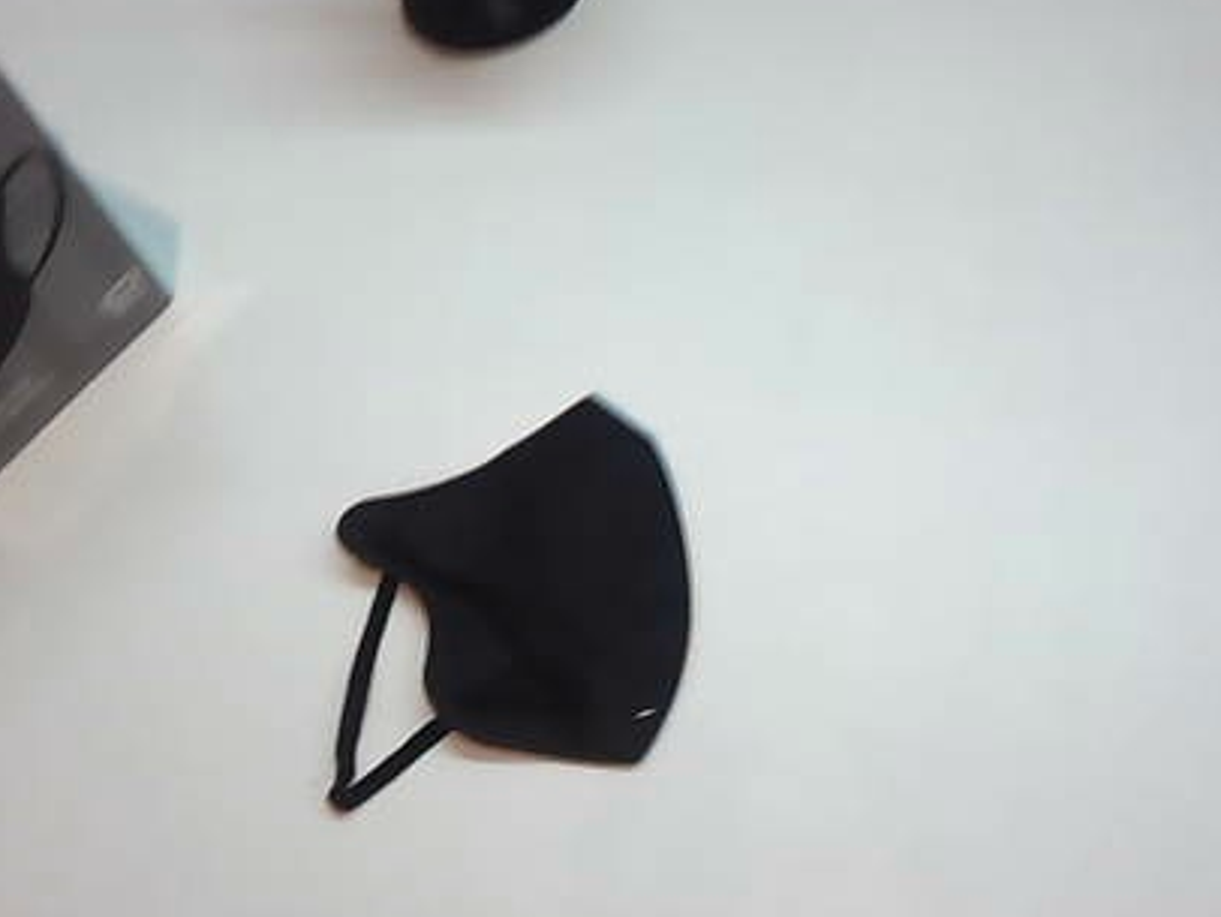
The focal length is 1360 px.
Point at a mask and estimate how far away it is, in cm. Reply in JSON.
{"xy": [551, 587], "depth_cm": 42.5}
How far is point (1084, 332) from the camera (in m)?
0.43
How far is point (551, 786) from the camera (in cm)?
39.8
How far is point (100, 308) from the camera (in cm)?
51.7
